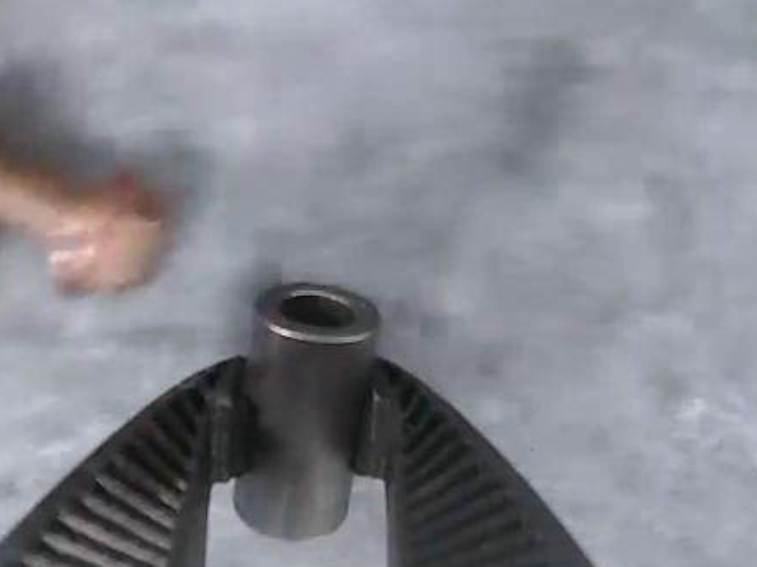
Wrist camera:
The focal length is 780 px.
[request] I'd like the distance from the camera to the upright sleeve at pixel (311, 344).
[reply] 10.7 centimeters
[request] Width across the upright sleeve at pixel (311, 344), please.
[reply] 1.6 centimeters
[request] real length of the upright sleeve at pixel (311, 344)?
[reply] 3.9 centimeters
